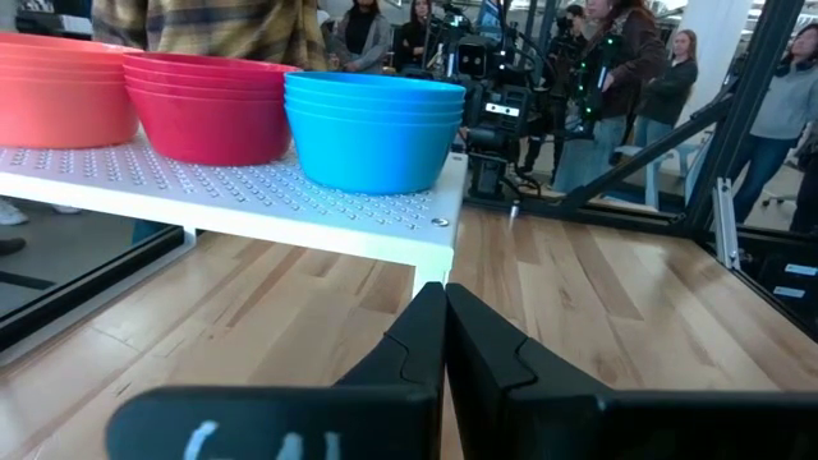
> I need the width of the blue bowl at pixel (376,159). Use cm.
4.6 cm
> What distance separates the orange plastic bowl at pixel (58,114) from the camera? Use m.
0.281 m
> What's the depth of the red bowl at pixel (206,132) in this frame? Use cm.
27.6 cm
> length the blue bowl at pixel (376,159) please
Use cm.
10.4 cm
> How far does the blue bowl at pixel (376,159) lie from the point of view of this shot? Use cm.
26.5 cm
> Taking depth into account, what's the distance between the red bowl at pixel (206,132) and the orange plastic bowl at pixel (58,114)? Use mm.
107 mm
